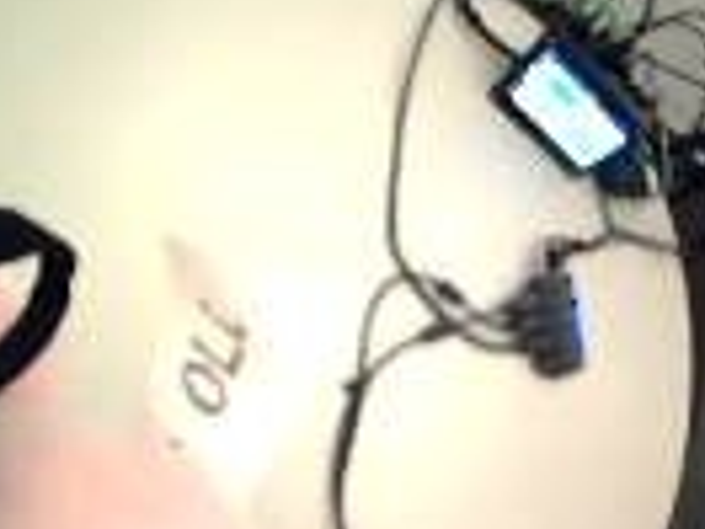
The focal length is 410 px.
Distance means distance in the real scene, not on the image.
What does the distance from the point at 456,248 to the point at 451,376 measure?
10.1cm

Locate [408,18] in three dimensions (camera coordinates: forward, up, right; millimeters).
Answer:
(371, 250, 59)

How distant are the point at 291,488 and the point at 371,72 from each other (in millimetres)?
340

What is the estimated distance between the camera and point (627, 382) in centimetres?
34.5

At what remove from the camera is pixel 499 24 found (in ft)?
1.376

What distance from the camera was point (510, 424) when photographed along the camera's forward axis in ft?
0.990

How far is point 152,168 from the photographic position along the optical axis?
268mm

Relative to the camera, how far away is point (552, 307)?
0.308 metres

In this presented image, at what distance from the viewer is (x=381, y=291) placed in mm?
295

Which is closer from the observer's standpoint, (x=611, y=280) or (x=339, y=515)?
(x=339, y=515)

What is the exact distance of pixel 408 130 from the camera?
336 millimetres

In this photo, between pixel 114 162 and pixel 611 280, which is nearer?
pixel 114 162

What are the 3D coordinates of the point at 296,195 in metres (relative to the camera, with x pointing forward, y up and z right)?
(0.295, 0.051, -0.041)

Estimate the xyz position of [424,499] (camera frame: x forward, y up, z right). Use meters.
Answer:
(0.270, -0.174, 0.055)

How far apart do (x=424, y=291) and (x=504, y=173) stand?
5.65 inches

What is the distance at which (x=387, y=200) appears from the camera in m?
0.314

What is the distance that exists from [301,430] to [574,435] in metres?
0.242

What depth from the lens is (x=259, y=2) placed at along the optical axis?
1.085ft

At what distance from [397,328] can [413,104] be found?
0.198 metres

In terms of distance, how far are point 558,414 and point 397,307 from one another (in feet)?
0.579
